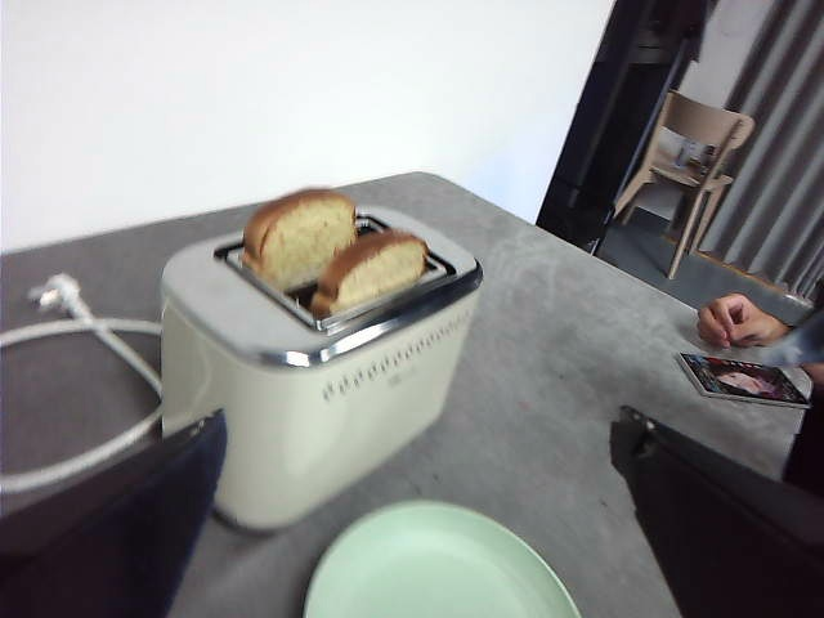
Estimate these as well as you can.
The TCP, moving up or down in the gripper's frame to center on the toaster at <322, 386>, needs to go 109 millimetres down.
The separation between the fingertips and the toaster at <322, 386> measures 257 millimetres.
